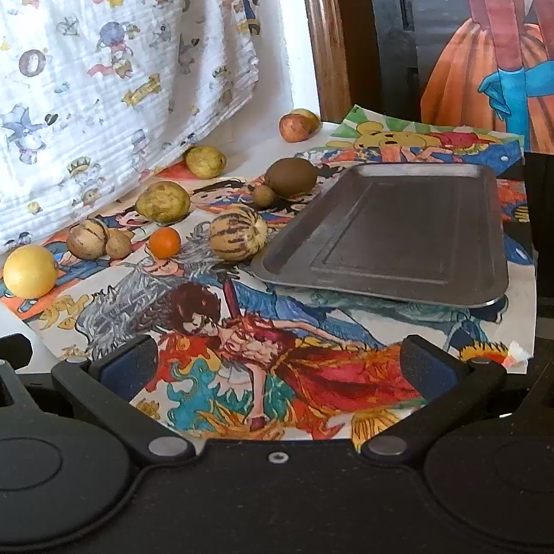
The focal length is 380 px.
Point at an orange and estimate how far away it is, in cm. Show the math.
Position in the image: (164, 243)
Edges: (164, 227), (164, 259)
Span in pixels = 259 - 227 = 32 px
Actual span ≈ 3.2 cm
Distance = focal length * actual span / span in pixels = 380 * 3.2 / 32 = 38.0 cm
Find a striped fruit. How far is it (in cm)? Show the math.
Position in the image: (239, 231)
Edges: (213, 251), (261, 216)
Span in pixels = sqrt((261 - 213)^2 + (251 - 216)^2) = 59 px
Actual span ≈ 5.2 cm
Distance = focal length * actual span / span in pixels = 380 * 5.2 / 59 = 33.5 cm
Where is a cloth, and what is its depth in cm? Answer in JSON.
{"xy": [55, 50], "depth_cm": 35.1}
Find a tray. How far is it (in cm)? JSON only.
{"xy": [400, 231], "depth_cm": 35.0}
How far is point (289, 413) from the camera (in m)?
0.188
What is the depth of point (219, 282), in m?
0.306
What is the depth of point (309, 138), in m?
0.750
